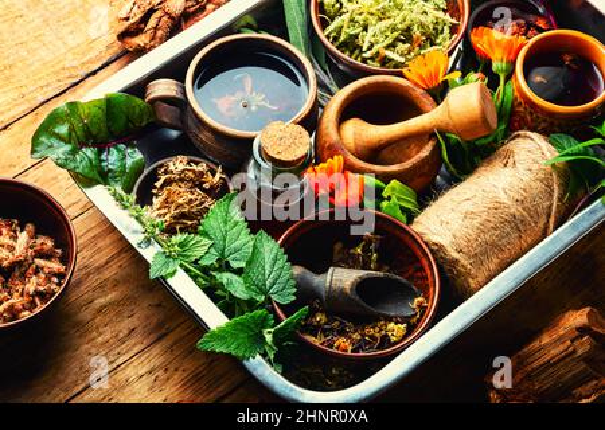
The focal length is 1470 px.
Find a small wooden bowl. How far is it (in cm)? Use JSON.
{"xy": [395, 247], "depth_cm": 96.7}
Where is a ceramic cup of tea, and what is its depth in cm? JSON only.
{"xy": [237, 94], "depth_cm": 98.3}
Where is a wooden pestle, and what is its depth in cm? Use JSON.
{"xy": [445, 117], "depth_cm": 93.6}
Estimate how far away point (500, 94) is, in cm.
98.4
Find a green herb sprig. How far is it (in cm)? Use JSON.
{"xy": [229, 276], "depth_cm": 93.3}
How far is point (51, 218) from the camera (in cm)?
98.2
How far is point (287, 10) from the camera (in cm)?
100.6
